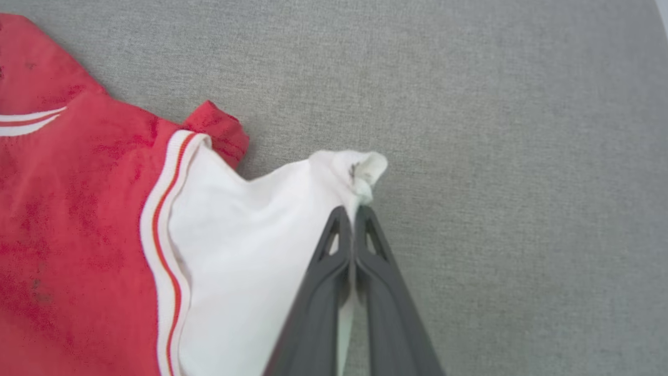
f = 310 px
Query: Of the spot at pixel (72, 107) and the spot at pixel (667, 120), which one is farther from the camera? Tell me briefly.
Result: The farther one is the spot at pixel (667, 120).
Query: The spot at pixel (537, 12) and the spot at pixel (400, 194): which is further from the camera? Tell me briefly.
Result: It's the spot at pixel (537, 12).
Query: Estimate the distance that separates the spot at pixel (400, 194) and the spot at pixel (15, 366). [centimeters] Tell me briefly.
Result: Around 22.1 cm.
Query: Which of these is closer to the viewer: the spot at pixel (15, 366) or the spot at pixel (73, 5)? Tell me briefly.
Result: The spot at pixel (15, 366) is closer to the camera.
